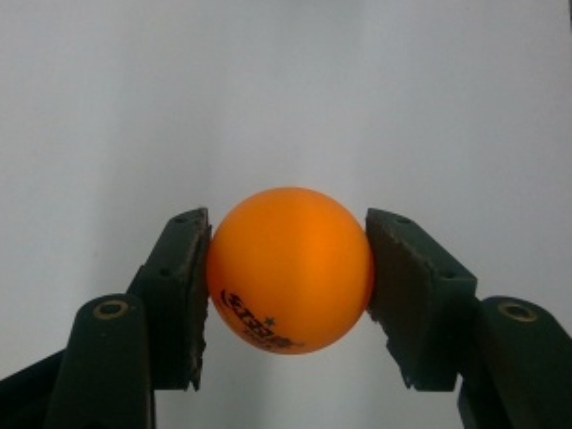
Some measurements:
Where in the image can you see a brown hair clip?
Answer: Can't see any brown hair clip.
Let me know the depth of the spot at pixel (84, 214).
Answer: 23.2 cm.
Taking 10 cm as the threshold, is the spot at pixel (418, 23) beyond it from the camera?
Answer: Yes.
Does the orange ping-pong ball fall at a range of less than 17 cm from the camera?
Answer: Yes.
